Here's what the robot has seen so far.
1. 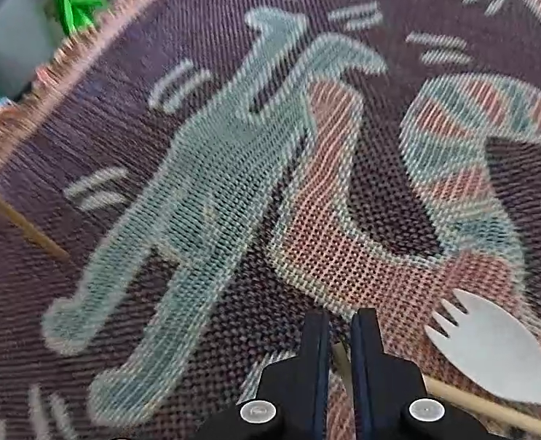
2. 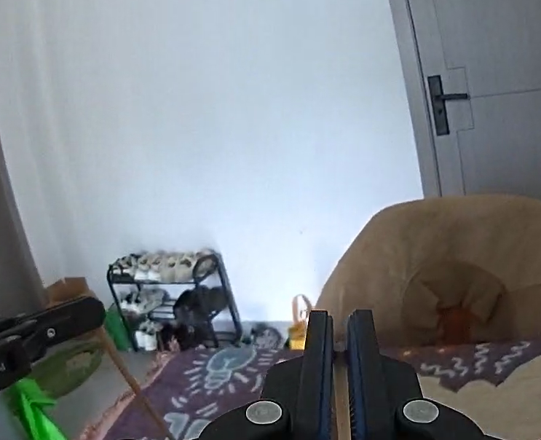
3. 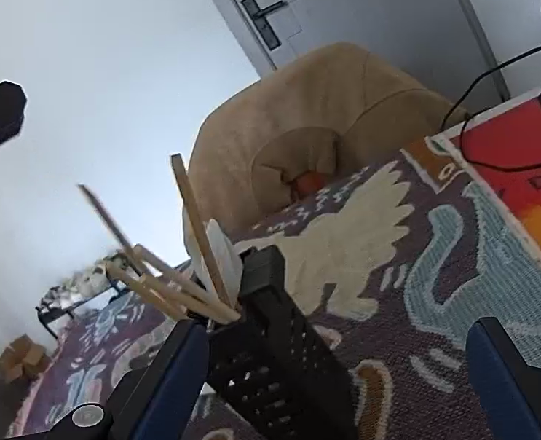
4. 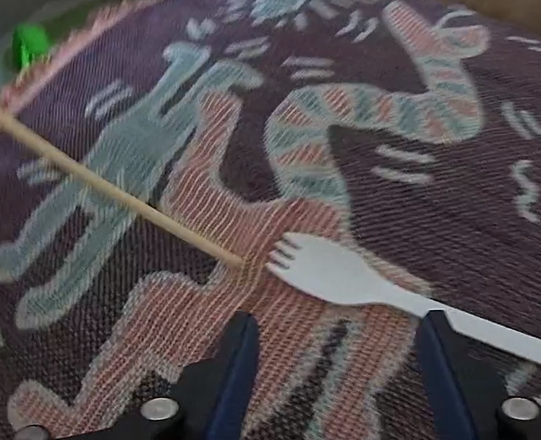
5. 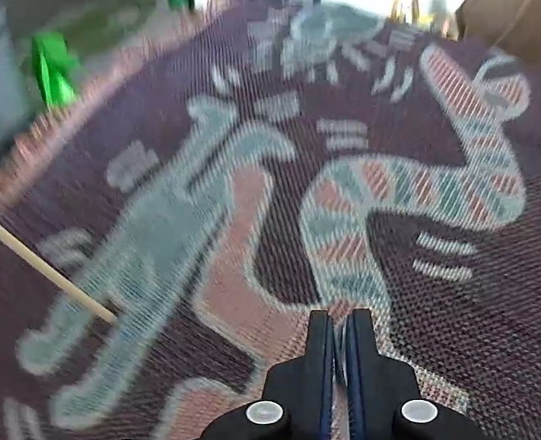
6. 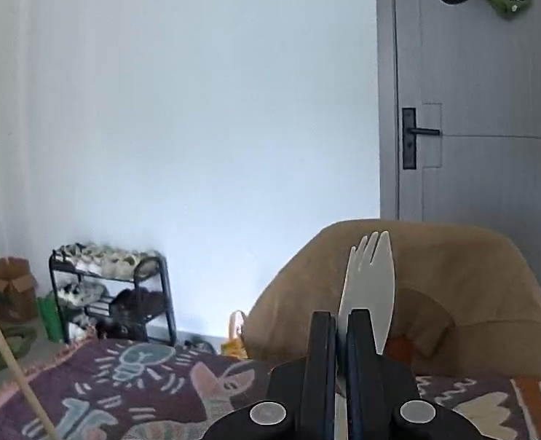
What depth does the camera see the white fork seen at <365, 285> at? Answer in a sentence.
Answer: The white fork seen at <365, 285> is at a depth of 11.9 cm.
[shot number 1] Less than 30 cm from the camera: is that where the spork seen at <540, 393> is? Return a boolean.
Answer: True
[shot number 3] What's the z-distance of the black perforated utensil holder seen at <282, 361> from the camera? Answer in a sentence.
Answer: The black perforated utensil holder seen at <282, 361> is at a depth of 22.2 cm.
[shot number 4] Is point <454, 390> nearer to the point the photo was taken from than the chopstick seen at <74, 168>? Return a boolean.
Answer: True
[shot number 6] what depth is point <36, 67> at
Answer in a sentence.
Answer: Measured from the camera, point <36, 67> is 221.4 cm away.
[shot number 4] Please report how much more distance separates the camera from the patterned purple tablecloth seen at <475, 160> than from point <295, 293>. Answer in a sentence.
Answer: The patterned purple tablecloth seen at <475, 160> is farther from the camera than point <295, 293> by 3.9 cm.
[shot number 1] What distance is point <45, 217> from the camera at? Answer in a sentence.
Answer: In camera coordinates, point <45, 217> has a depth of 20.5 cm.
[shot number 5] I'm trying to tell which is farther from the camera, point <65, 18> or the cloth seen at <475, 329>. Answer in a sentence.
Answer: As for point <65, 18> and the cloth seen at <475, 329>, the farther away is point <65, 18>.
